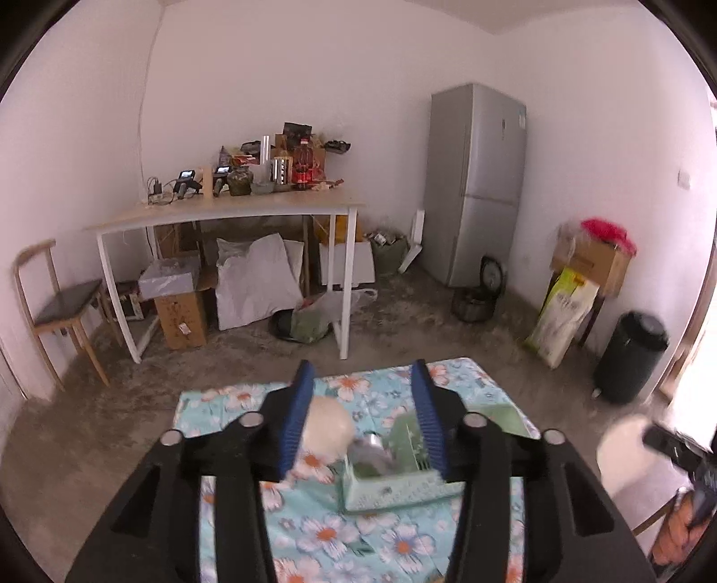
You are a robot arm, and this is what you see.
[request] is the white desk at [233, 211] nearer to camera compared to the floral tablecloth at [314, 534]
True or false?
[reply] False
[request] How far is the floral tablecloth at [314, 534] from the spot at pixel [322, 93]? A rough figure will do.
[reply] Around 2.4 m
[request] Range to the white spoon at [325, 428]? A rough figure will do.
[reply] Around 0.2 m
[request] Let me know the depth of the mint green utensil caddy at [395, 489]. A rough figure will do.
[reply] Around 0.2 m
